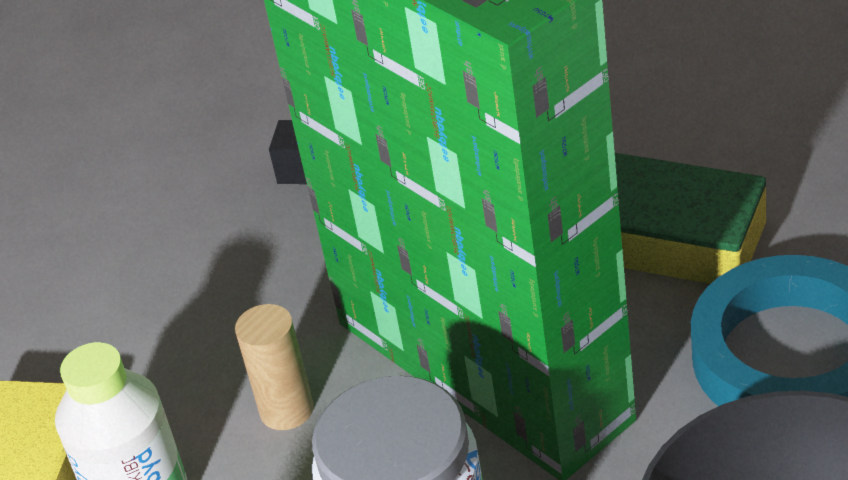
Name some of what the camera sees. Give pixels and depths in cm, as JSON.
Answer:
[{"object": "cylinder", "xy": [274, 366], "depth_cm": 97.0}]

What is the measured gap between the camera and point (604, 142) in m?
0.839

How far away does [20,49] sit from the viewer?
130.3cm

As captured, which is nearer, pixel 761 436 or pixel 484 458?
pixel 761 436

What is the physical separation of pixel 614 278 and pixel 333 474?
182 mm

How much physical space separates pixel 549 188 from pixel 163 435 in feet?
0.819

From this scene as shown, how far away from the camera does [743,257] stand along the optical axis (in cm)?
102.8

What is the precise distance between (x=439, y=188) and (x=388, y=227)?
7.2cm

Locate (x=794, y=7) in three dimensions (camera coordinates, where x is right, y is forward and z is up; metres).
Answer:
(0.246, 1.220, 0.155)

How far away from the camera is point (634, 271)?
3.472 feet

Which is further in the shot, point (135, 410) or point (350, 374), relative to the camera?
point (350, 374)

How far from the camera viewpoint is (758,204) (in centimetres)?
104.5

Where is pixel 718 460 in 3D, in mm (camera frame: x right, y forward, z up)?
(146, 907, -109)

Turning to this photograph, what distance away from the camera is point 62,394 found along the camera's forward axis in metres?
0.997

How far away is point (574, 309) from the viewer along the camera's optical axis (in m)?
0.884

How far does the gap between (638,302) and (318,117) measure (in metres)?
0.229

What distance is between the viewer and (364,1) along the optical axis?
82.9 centimetres

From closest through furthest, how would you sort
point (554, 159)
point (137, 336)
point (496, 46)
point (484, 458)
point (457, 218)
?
point (496, 46) → point (554, 159) → point (457, 218) → point (484, 458) → point (137, 336)
